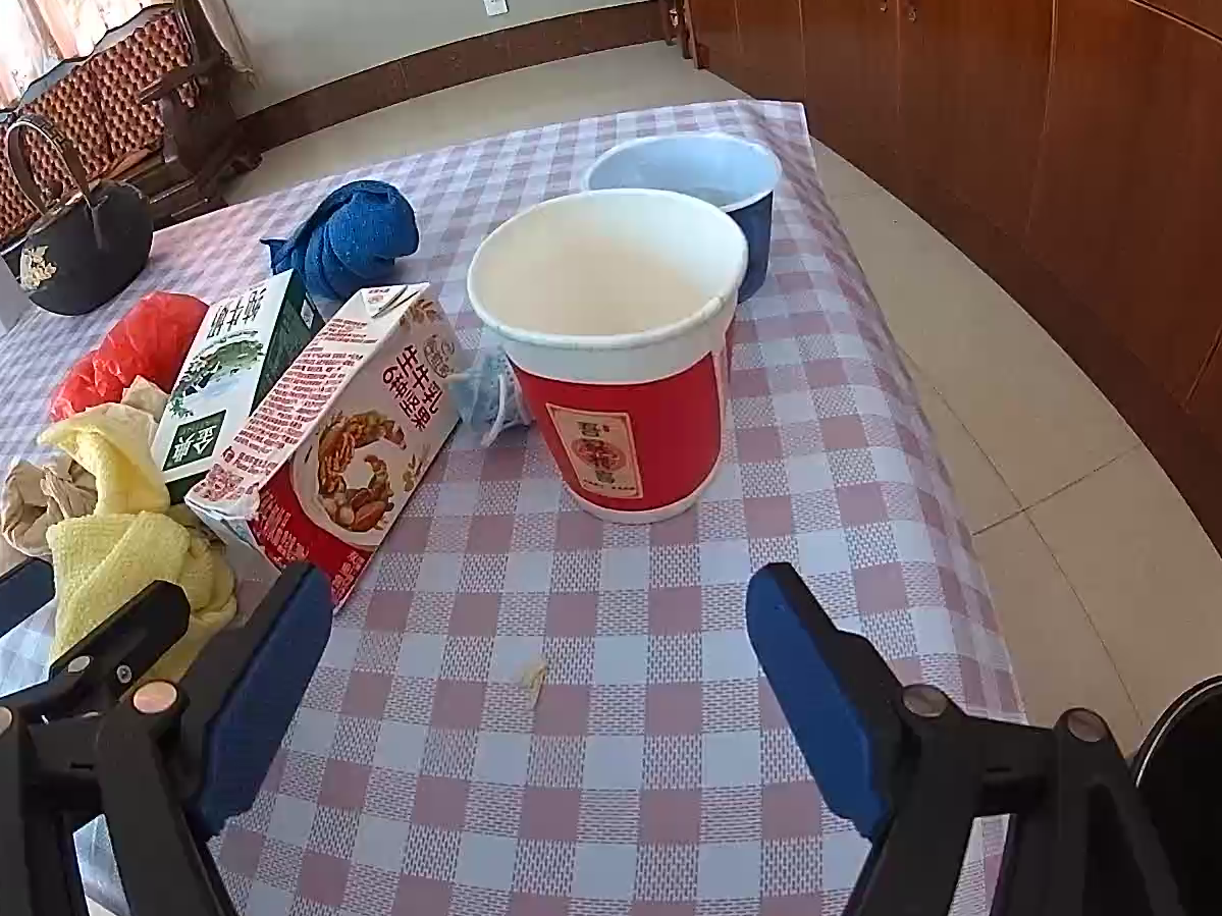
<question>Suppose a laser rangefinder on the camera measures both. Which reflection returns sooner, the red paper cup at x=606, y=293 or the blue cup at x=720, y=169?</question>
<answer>the red paper cup</answer>
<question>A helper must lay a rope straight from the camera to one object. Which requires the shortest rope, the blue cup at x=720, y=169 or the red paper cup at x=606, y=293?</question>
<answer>the red paper cup</answer>
